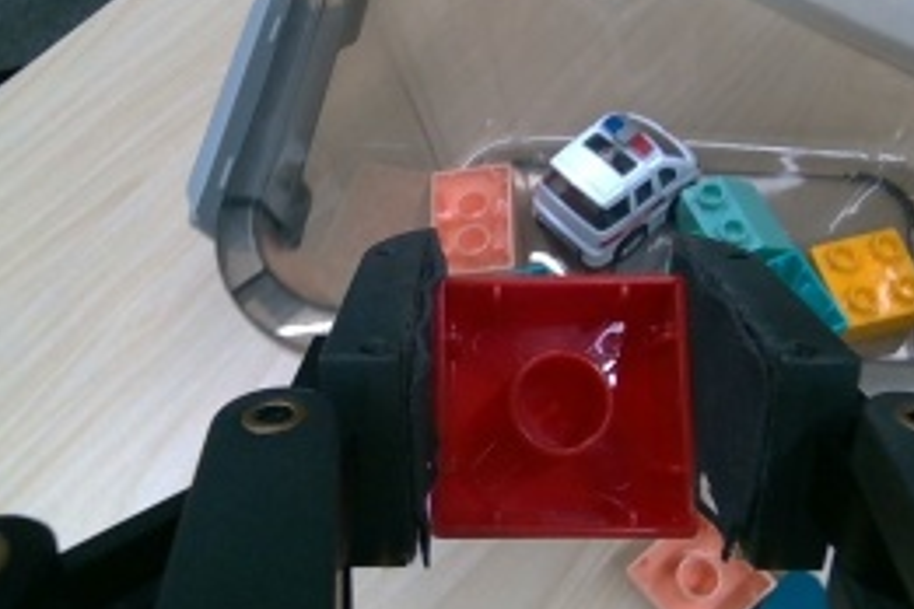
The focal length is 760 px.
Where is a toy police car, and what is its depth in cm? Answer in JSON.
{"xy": [618, 180], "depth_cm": 26.9}
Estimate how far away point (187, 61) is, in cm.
38.7
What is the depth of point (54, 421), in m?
0.305
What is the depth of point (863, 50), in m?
0.331
